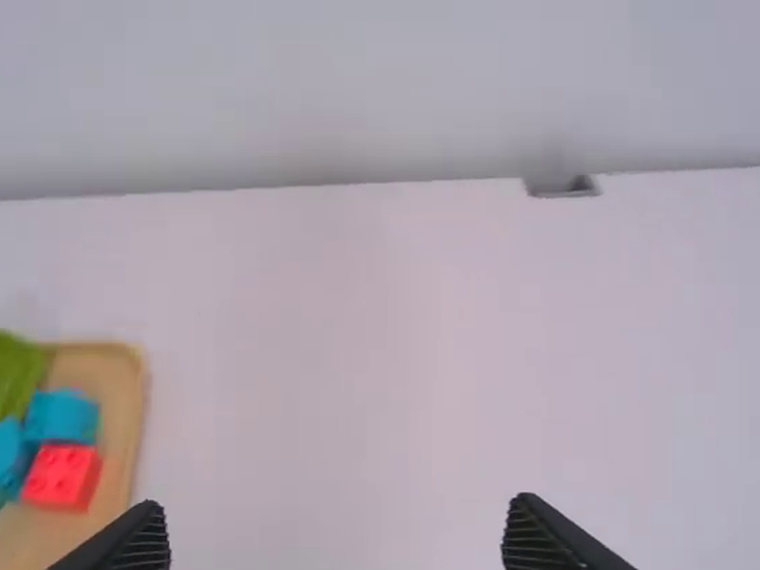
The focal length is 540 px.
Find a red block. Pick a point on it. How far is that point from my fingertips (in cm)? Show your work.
Where the fingertips would meet: at (336, 526), depth ≈ 9.5 cm
Red block: at (64, 476), depth ≈ 29.3 cm
Forward = object depth - fingertip depth = 29.3 - 9.5 = 19.8 cm
Right of the fingertips ≈ -15.0 cm
Down from the fingertips ≈ 4.5 cm
Total distance = √(forward² + right² + down²) = √(19.8² + (-15.0)² + 4.5²) = 25.2 cm
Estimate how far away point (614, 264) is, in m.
0.43
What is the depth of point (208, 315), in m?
0.39
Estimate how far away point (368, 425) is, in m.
0.34
